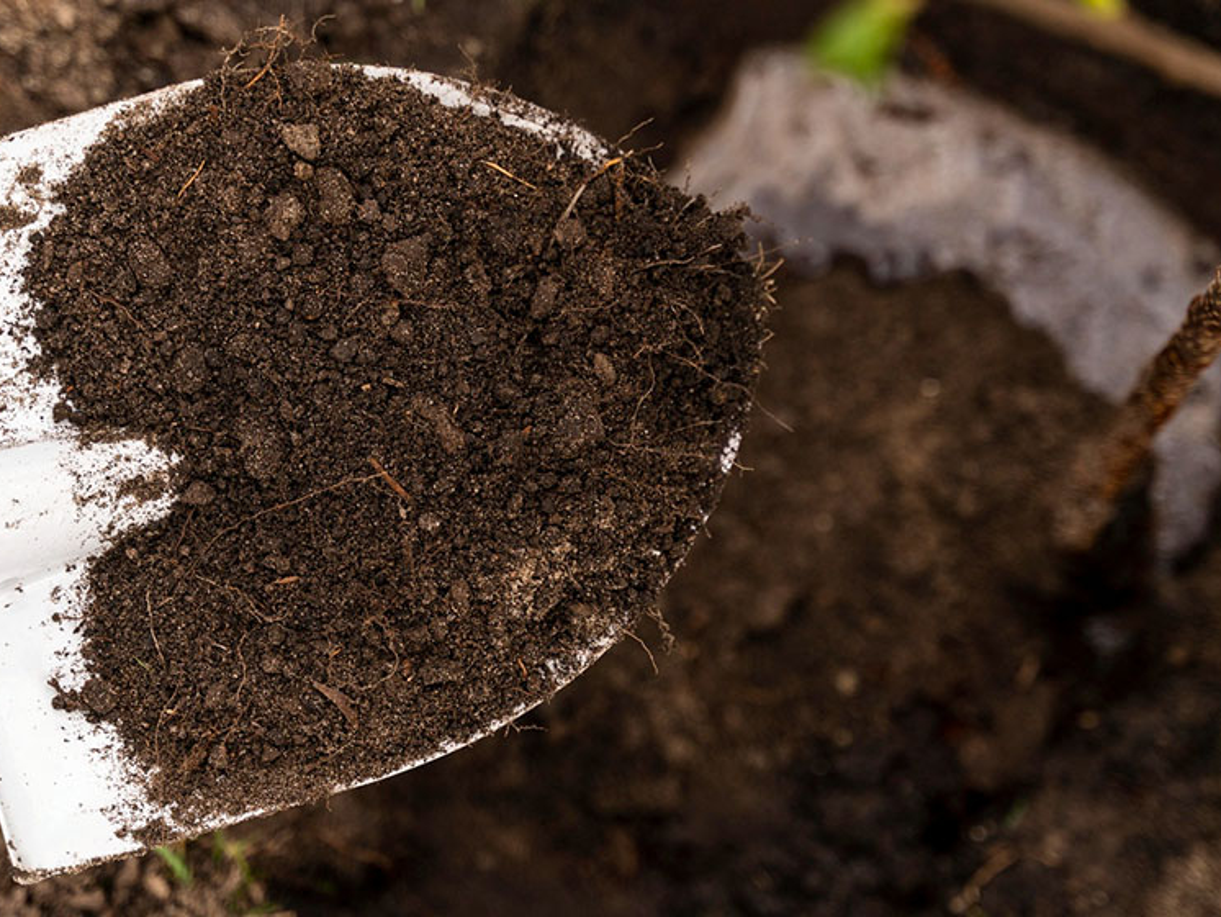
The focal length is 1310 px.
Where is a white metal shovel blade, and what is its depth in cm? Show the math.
Pixel: (2, 480)
Edge pixels: (2, 138), (20, 875)
Apparent size = √((20 - 2)² + (875 - 138)²) = 737 px
Real size ≈ 20.6 cm
Distance from the camera = focal length × real size / apparent size = 1310 × 20.6 / 737 = 36.6 cm
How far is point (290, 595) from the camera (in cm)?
36.4
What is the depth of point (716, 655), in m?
0.512
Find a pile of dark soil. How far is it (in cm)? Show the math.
Pixel: (375, 416)
Edge pixels: (164, 799), (536, 140)
Apparent size = √((536 - 164)² + (799 - 140)²) = 757 px
Real size ≈ 20.8 cm
Distance from the camera = focal length × real size / apparent size = 1310 × 20.8 / 757 = 36.0 cm
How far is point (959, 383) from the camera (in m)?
0.516
